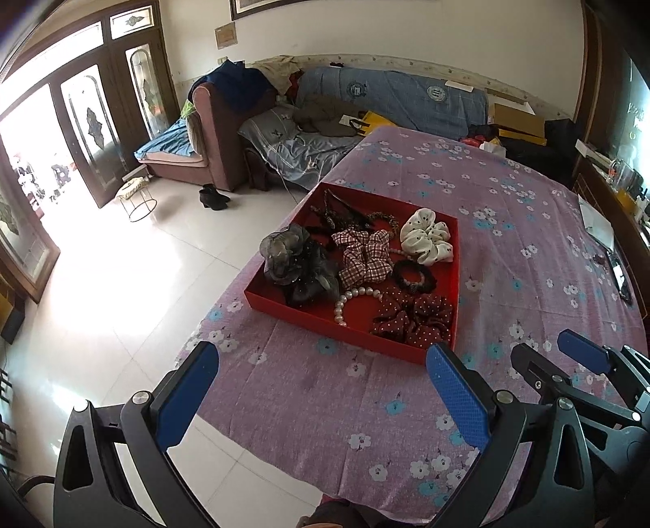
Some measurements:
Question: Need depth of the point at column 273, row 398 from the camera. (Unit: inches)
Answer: Depth: 8.9 in.

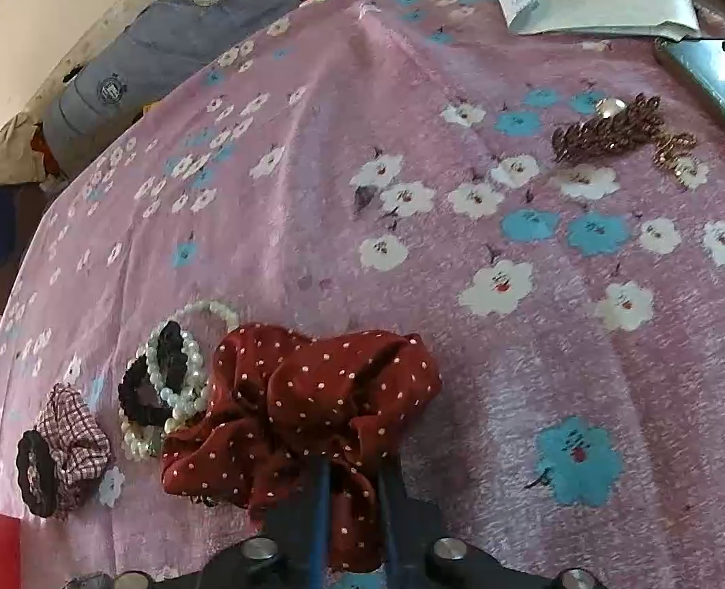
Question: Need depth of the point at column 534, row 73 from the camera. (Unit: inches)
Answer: Depth: 7.4 in.

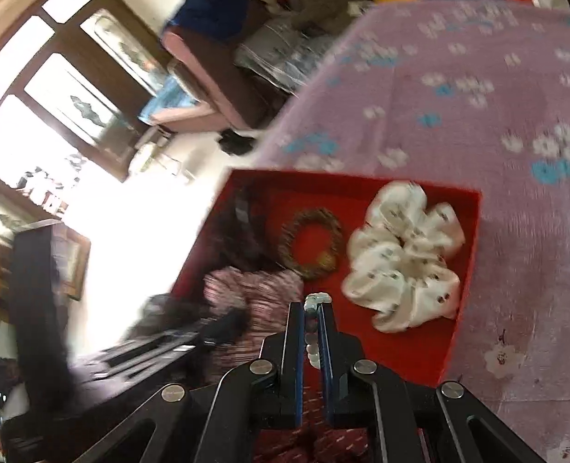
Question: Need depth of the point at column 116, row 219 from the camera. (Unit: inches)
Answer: Depth: 101.5 in.

